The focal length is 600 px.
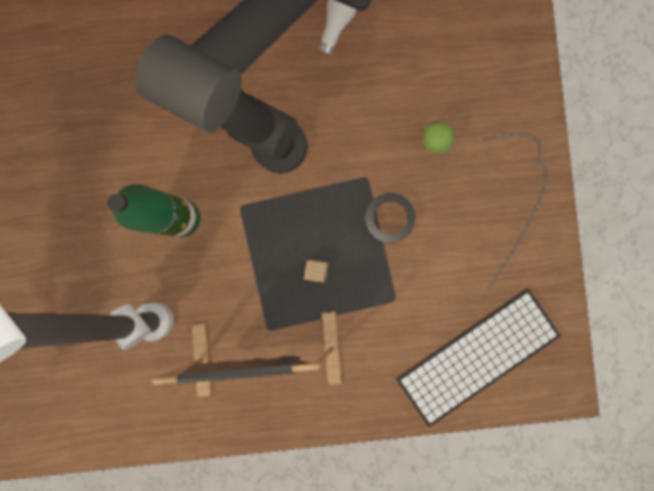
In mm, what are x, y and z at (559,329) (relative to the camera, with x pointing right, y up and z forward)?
(521, -190, 1285)

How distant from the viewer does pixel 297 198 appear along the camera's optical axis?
1368 mm

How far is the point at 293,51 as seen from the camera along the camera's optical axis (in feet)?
4.540

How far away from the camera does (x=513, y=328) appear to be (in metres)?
1.281

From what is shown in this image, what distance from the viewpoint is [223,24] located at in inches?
33.60

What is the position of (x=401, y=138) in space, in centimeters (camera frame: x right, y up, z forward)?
(17.0, 24.1, 134.6)

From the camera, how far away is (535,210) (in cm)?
130.2

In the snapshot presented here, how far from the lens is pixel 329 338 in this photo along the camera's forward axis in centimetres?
133.5

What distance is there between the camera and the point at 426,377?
1.300 meters

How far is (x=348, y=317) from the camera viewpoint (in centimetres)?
134.4

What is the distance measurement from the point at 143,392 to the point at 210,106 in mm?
818

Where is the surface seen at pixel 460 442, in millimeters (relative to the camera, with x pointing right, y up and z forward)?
(507, -746, 2213)

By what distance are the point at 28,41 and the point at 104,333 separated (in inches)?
30.58

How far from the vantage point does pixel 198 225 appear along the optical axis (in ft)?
4.554
